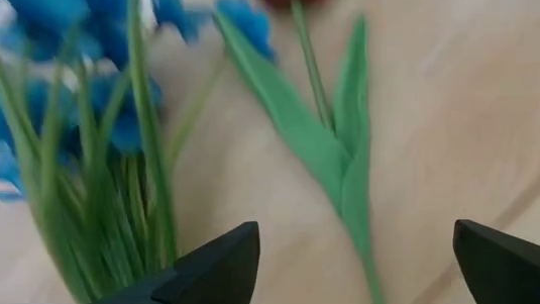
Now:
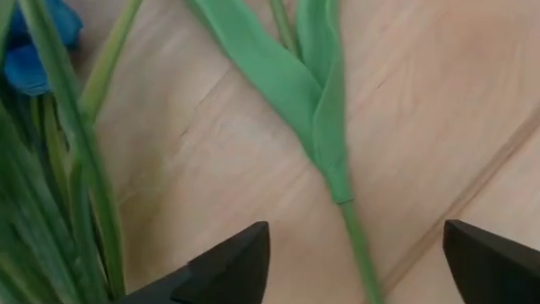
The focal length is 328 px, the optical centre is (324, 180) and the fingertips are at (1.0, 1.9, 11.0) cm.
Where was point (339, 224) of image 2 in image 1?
[360, 273]
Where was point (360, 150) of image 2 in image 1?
[380, 212]
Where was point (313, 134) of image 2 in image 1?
[342, 198]
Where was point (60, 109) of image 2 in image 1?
[147, 166]
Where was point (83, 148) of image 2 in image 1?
[160, 196]
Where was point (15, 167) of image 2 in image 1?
[109, 209]
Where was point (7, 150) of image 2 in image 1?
[105, 198]
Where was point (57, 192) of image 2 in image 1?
[135, 232]
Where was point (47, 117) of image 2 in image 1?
[131, 173]
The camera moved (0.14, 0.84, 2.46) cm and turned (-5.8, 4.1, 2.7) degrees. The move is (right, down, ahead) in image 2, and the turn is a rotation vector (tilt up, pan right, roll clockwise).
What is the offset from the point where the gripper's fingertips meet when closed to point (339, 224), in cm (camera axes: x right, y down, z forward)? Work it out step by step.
Same point in image 1: (360, 273)
Lens distortion: small, but the shift is too small to rely on once the turn is undone
Depth by eye ≈ 11.7 cm
Right of the camera = (x − centre x) × depth ÷ focal length = (339 − 324) × 11.7 ÷ 328 = 0.5 cm
Down from the camera = (y − centre y) × depth ÷ focal length = (224 − 180) × 11.7 ÷ 328 = 1.6 cm
Offset = (right, down, depth) − fingertips = (0.5, 1.6, 11.7) − (1.0, 1.9, 11.0) = (-0.5, -0.3, 0.7) cm
If I closed now, would that point be between the fingertips? maybe
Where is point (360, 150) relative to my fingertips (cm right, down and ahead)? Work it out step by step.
Same point in image 1: (380, 212)
Lens distortion: small
Corrected for the turn = (380, 212) rotated by (5.8, -4.1, -2.7) degrees = (357, 176)
Parallax in y = 176 − 150 = 26 px
Pixels from centre = 176 − 180 = -4 px
Depth = (focal length × move down − pixels from centre × move ahead) ÷ parallax = (328 × 0.84 − (-4) × 2.46) ÷ 26 = (275.52 − (-9.84)) ÷ 26 = 285.36 ÷ 26 = 11.0 cm
Right of the camera = (x − centre x) × depth ÷ focal length = (360 − 324) × 11.0 ÷ 328 = 1.2 cm
Down from the camera = (y − centre y) × depth ÷ focal length = (150 − 180) × 11.0 ÷ 328 = -1.0 cm
Offset = (right, down, depth) − fingertips = (1.2, -1.0, 11.0) − (1.0, 1.9, 11.0) = (0.2, -2.9, 0.0) cm
If I closed now, would that point be between the fingertips? no
